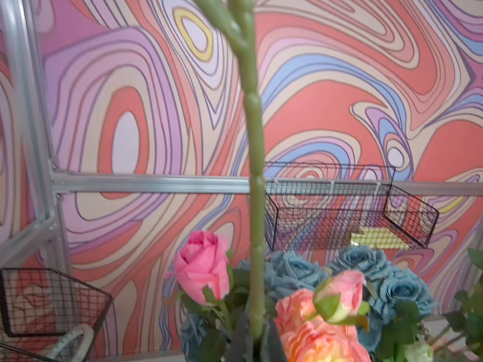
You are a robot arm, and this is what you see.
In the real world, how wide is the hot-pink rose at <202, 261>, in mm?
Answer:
42 mm
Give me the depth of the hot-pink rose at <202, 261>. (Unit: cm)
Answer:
20.6 cm
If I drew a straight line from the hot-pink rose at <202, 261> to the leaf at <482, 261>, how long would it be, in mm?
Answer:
477 mm
